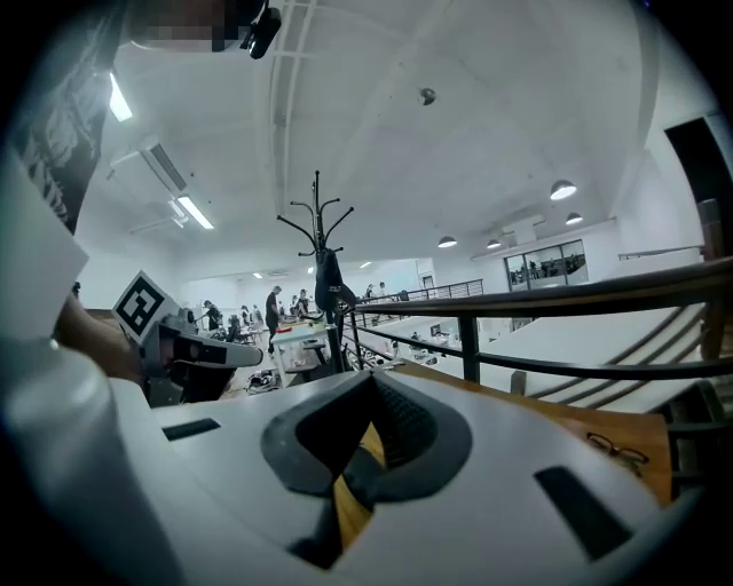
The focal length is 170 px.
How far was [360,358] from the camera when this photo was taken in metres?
1.831

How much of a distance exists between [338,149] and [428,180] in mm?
2157

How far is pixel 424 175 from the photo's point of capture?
11.008ft

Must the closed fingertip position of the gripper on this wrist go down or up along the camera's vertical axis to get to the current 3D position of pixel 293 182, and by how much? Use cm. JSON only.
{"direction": "up", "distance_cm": 218.7}

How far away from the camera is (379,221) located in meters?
4.666

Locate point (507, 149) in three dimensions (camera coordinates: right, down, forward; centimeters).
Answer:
(263.7, -267.0, 225.2)

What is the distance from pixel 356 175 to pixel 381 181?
0.596m

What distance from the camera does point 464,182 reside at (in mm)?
3505

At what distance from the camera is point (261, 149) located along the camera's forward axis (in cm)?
189.8

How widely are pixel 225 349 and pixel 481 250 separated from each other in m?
7.419

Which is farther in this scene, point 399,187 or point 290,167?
point 399,187

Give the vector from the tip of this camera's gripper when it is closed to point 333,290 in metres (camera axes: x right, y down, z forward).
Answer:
(-0.161, -0.040, 0.654)

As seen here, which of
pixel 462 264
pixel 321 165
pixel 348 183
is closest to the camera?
pixel 321 165

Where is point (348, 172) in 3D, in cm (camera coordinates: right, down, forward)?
(-46.0, -233.0, 309.9)

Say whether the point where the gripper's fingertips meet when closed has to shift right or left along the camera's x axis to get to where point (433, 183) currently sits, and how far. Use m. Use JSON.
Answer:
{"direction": "right", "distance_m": 1.480}

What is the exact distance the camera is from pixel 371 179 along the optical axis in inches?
133.12

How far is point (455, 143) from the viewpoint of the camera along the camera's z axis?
95.02 inches

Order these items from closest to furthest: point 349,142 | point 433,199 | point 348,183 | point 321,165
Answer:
point 349,142, point 321,165, point 348,183, point 433,199

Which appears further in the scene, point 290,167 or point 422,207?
point 422,207

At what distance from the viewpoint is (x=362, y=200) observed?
414.0cm

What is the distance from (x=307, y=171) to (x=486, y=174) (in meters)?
3.900

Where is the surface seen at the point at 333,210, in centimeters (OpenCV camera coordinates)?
(-99.4, -204.7, 428.4)

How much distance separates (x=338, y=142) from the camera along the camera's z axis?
2.333 metres

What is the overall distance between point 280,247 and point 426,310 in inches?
175.03

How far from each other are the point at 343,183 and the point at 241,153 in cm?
208.5

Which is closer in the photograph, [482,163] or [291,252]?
[482,163]

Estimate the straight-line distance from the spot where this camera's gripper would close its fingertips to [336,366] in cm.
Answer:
78.1
